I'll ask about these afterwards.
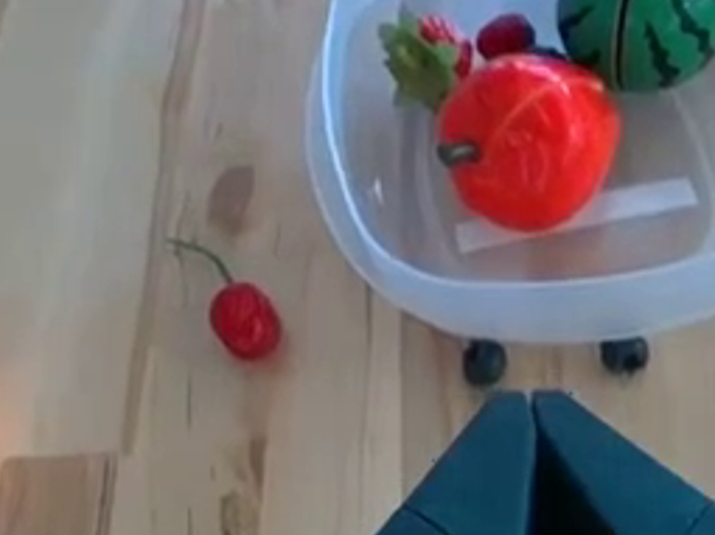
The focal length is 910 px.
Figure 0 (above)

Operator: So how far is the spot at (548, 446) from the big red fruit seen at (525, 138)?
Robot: 22.1 cm.
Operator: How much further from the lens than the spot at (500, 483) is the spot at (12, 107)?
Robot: 32.6 cm.
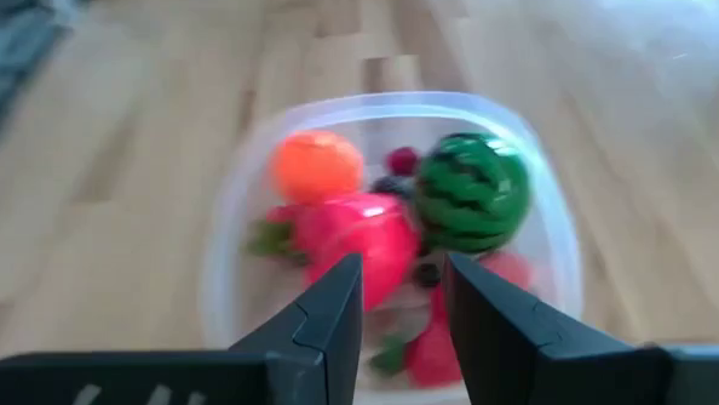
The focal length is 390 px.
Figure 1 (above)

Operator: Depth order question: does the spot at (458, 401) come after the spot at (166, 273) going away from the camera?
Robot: No.
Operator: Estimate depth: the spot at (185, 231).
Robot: 25.2 cm.
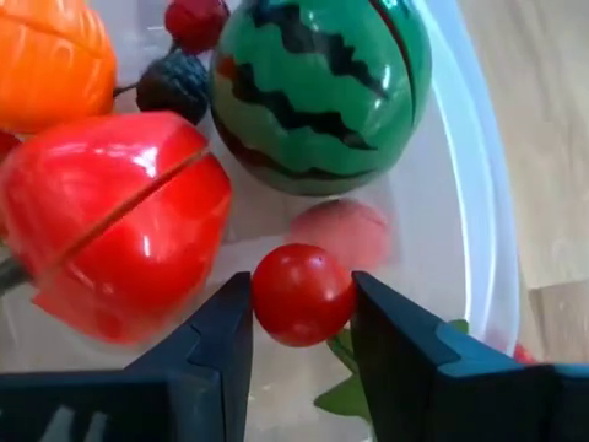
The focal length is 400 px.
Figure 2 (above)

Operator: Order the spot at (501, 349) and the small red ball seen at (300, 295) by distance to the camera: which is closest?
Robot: The small red ball seen at (300, 295).
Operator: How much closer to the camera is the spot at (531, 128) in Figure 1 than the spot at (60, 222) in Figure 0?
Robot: 9.2 cm.
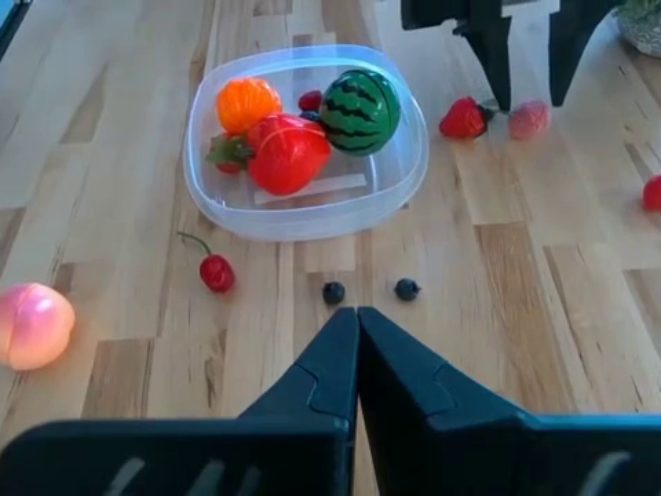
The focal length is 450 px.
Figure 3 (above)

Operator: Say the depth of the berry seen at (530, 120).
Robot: 36.8 cm.
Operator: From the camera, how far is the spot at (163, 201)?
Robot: 35.7 cm.
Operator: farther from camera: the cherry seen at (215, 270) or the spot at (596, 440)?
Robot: The cherry seen at (215, 270).
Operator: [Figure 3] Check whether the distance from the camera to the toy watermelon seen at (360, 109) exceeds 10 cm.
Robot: Yes.
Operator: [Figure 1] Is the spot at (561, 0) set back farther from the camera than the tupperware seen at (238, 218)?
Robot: Yes.
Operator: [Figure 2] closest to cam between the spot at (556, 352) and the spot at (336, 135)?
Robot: The spot at (336, 135).
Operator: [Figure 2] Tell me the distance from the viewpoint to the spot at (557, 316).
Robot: 16.1 cm.
